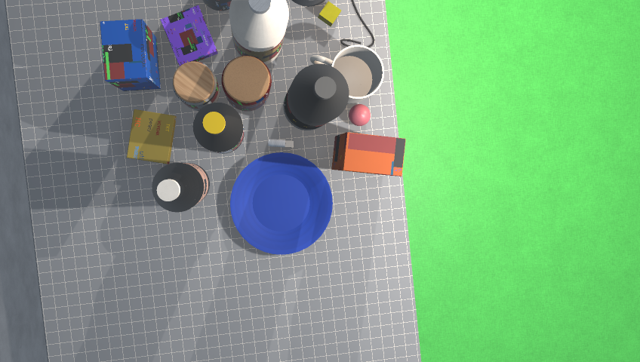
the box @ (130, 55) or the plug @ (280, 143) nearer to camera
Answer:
The box
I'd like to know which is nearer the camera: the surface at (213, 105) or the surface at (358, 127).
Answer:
The surface at (213, 105)
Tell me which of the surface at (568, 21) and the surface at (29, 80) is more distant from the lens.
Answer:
The surface at (568, 21)
